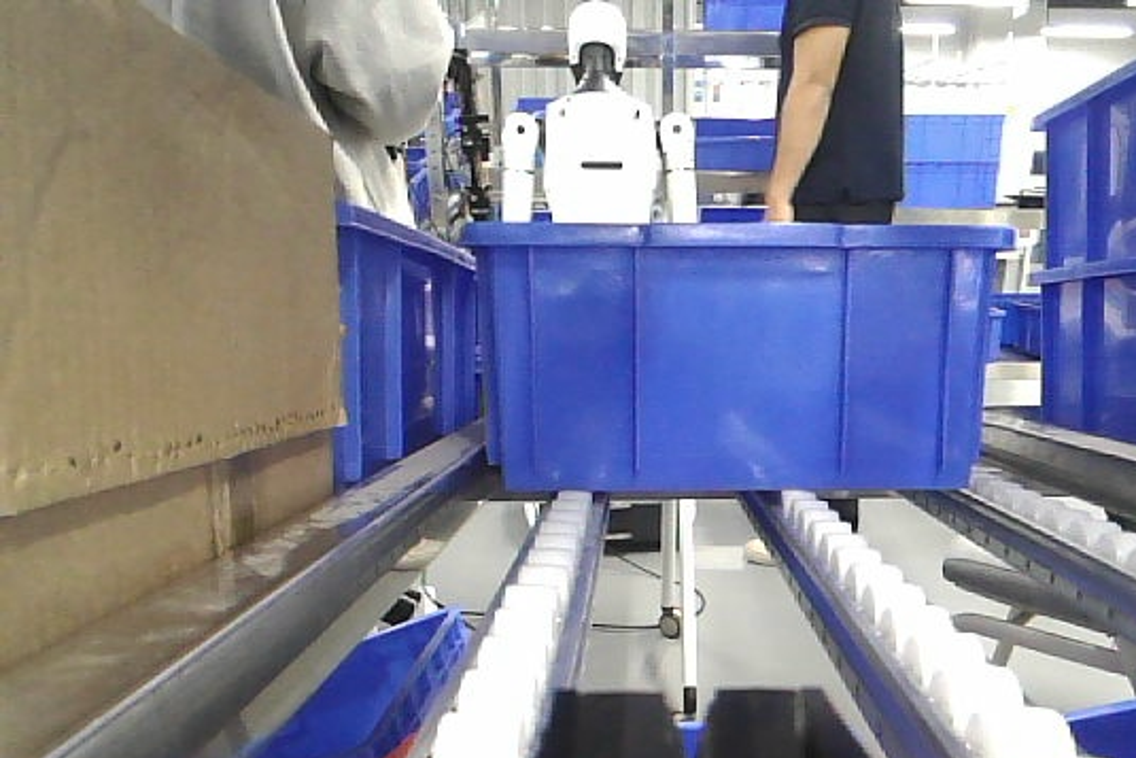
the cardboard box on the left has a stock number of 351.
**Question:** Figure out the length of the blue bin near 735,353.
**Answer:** ~331 mm

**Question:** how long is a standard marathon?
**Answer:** a marathon is about 42.2 kilometres long.

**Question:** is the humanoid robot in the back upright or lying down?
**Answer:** upright

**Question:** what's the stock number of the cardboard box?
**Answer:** 351

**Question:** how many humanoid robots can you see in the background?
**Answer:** just one

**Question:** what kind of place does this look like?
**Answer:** a warehouse or workshop

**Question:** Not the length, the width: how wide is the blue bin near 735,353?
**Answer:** ~175 mm

